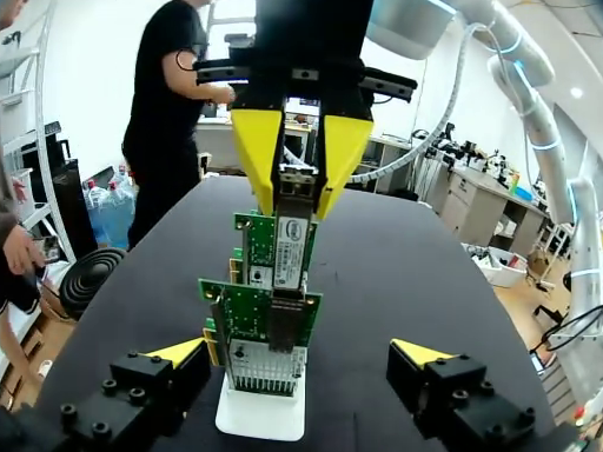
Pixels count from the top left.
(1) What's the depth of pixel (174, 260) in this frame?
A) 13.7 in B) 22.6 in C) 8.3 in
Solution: A
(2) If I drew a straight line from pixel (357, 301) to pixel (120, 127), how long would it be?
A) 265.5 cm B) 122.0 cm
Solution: A
